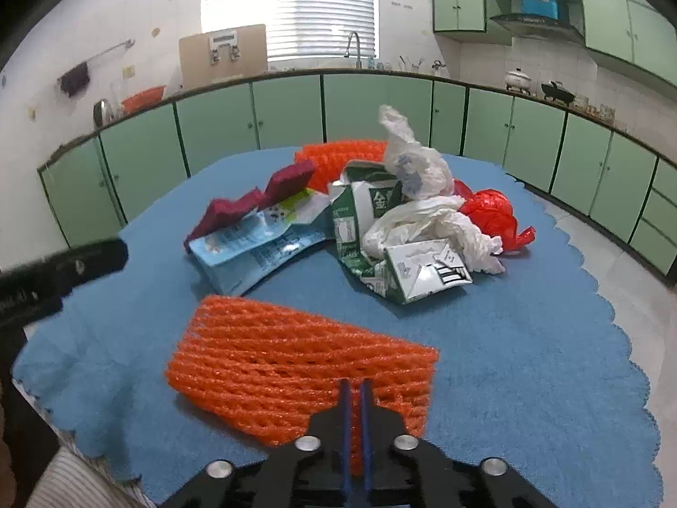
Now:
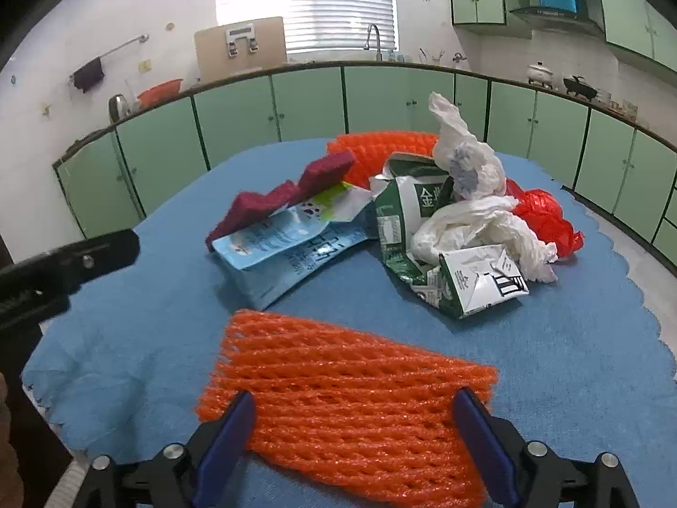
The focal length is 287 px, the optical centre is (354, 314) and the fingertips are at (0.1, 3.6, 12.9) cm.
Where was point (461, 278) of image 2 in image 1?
[403, 269]
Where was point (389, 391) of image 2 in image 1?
[336, 365]
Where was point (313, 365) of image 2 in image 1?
[269, 342]
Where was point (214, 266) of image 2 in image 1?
[191, 266]
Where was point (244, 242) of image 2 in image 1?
[216, 242]
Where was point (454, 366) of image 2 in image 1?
[395, 343]
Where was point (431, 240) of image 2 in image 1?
[379, 237]
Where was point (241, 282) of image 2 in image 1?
[213, 277]
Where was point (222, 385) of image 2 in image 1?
[190, 356]
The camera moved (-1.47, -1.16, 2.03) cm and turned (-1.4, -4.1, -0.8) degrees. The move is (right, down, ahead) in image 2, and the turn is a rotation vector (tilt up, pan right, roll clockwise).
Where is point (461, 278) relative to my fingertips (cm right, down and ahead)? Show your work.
In image 1: (403, 269)
Lens distortion: too large to triangulate
Depth by eye ≈ 14.3 cm
Right of the camera ≈ 5.6 cm
Down from the camera ≈ -1.9 cm
From the fingertips = (right, down, depth) - fingertips = (5.6, -1.9, 14.3) - (0.1, 3.6, 12.9) = (5.5, -5.5, 1.4) cm
Between the fingers? no
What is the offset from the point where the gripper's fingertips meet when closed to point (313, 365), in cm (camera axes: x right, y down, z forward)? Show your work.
In image 1: (269, 342)
Lens distortion: small
Corrected for the turn = (269, 342) rotated by (1.4, 4.1, 0.8) degrees = (291, 333)
Disparity in y = 333 - 365 = -32 px
Pixels from centre = 333 - 314 = 19 px
Depth = (focal length * move down - pixels from centre * move ahead) / disparity = (287 * (-1.16) - 19 * 2.03) / (-32) = (-332.92 - 38.57) / (-32) = -371.49 / (-32) = 11.6 cm
Right of the camera = (x - centre x) * depth / focal length = (313 - 354) * 11.6 / 287 = -1.7 cm
Down from the camera = (y - centre y) * depth / focal length = (365 - 314) * 11.6 / 287 = 2.1 cm
From the fingertips = (right, down, depth) - fingertips = (-1.7, 2.1, 11.6) - (0.1, 3.6, 12.9) = (-1.8, -1.5, -1.3) cm
Between the fingers? no
